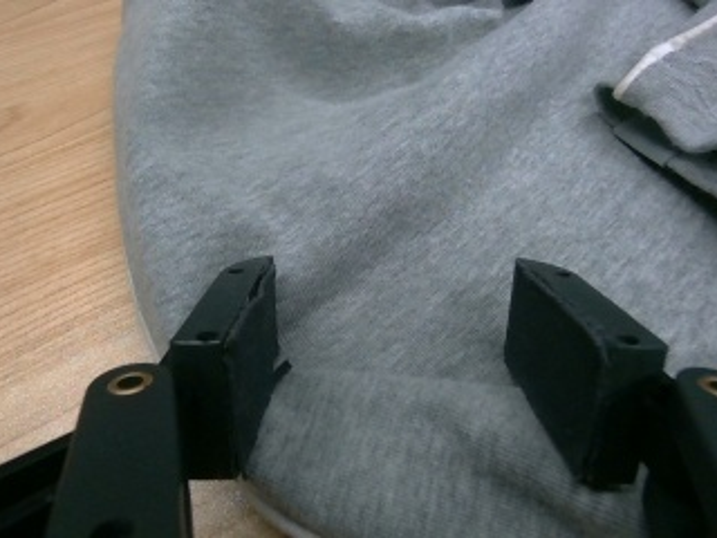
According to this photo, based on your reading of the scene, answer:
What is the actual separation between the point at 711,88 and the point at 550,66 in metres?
0.044

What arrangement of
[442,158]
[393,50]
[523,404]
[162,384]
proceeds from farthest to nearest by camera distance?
[393,50] → [442,158] → [523,404] → [162,384]

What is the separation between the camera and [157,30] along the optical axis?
127mm

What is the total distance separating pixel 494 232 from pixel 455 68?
6.2 centimetres

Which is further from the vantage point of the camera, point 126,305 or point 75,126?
point 75,126

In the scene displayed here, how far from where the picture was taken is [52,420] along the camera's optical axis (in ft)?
0.330

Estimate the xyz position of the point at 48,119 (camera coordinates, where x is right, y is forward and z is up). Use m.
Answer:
(-0.097, 0.148, 0.046)

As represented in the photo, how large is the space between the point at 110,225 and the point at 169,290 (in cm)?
4.8

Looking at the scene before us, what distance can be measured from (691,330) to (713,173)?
43 millimetres

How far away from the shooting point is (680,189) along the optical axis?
12.1 centimetres

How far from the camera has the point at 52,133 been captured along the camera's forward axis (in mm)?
145

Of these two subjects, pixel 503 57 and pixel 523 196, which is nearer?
pixel 523 196

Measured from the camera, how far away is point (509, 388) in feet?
0.290

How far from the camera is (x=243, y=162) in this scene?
11.6 cm

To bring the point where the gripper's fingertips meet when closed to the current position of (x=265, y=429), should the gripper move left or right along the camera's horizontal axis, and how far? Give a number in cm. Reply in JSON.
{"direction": "left", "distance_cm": 2.2}

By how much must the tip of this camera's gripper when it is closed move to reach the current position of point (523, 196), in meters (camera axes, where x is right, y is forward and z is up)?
(0.033, 0.005, 0.025)

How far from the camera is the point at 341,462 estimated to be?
0.253ft

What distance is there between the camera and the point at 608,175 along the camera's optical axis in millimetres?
123

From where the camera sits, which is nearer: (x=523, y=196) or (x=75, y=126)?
(x=523, y=196)

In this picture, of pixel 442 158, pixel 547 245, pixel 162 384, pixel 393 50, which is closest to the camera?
pixel 162 384

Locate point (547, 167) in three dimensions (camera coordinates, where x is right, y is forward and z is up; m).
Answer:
(0.050, 0.130, 0.027)

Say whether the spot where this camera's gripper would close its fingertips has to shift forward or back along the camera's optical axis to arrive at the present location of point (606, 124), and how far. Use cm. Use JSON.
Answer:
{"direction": "forward", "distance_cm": 2.4}

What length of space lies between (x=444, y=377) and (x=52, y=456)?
0.208 feet

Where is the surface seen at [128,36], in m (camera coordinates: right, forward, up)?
(-0.071, 0.147, 0.072)

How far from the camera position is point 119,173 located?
11.2 centimetres

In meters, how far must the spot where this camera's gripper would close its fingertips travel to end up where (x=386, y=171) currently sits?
0.030

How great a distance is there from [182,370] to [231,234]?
0.135 ft
